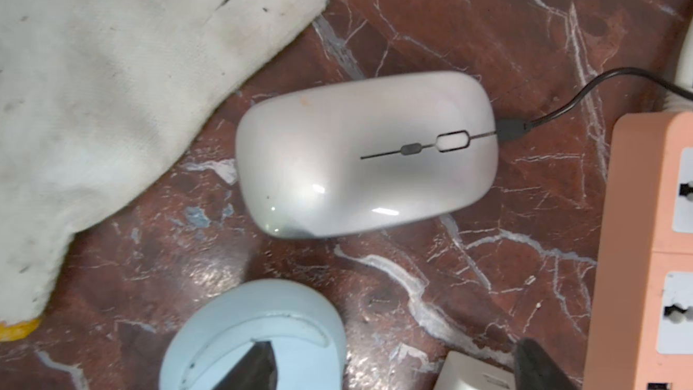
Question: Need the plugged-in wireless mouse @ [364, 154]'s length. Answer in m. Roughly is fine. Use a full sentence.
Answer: The actual length of the plugged-in wireless mouse @ [364, 154] is close to 0.11 m.

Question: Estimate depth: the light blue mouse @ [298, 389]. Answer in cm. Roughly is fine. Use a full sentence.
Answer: The light blue mouse @ [298, 389] is at a depth of 12 cm.

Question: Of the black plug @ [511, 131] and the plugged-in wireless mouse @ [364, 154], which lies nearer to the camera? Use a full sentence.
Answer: Of the two, the black plug @ [511, 131] and the plugged-in wireless mouse @ [364, 154], the one nearest the camera is the plugged-in wireless mouse.

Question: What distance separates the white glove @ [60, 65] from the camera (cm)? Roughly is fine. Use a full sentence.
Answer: Looking through the camera, the white glove @ [60, 65] is about 13 cm away.

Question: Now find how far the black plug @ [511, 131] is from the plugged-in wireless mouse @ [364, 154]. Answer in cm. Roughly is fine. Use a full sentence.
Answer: Measured in 3D, the distance from the plugged-in wireless mouse @ [364, 154] to the black plug @ [511, 131] is 7 cm.

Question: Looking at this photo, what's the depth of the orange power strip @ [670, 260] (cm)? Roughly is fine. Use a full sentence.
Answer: In this image, the depth of the orange power strip @ [670, 260] is roughly 15 cm.

